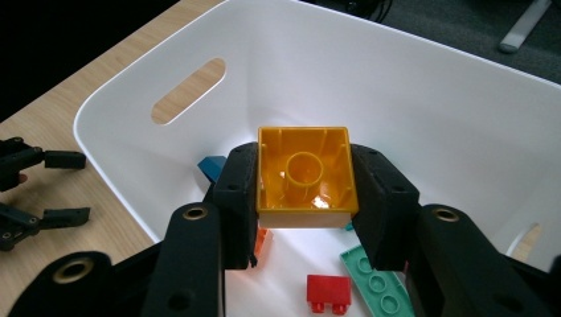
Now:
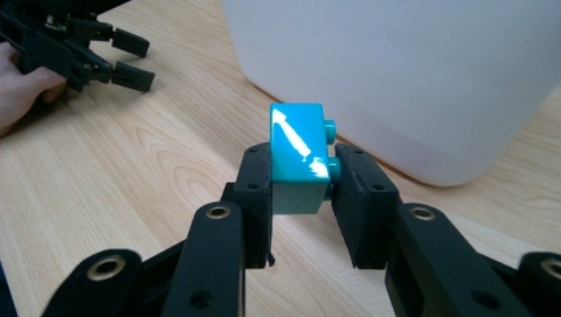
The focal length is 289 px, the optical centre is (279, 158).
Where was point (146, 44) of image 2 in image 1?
[82, 158]
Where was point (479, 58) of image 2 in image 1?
out of view
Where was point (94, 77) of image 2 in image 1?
[18, 239]
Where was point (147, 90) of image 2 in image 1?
[85, 222]
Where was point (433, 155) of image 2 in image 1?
out of view
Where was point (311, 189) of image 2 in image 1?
moved
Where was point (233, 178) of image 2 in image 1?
out of view
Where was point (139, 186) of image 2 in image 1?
out of view
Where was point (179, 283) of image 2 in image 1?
on the gripper
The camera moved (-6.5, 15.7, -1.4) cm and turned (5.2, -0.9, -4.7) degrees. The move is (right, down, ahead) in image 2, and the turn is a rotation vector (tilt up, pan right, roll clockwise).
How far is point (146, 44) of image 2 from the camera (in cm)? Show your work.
Match in image 1: (82, 158)
Lens distortion: small
Corrected for the turn = (82, 158) rotated by (-5.2, 0.9, 4.7) degrees = (88, 168)
Shift in y = 168 - 44 = 124 px
Pixels from centre = 168 - 158 = 10 px
Depth = (focal length · move down - pixels from centre · move ahead) / shift = (289 · 15.7 - 10 · (-1.4)) / 124 = (4537.3 - (-14)) / 124 = 4551.3 / 124 = 36.7 cm
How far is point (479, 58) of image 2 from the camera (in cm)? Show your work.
Match in image 1: out of view, so can't triangulate
Estimated depth ≈ 12.2 cm
